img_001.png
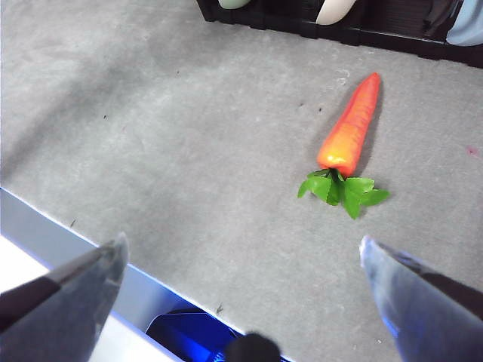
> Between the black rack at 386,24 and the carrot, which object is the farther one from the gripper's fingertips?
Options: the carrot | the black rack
the black rack
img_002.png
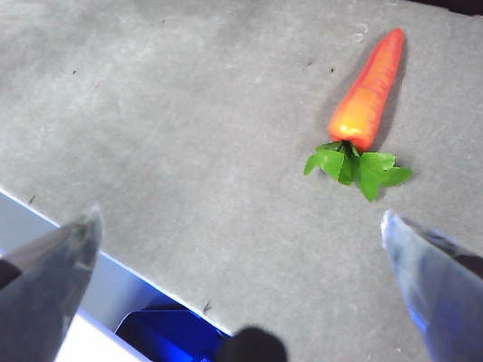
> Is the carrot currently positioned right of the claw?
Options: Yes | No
Yes
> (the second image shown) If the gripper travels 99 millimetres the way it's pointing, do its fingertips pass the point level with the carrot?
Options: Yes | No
No
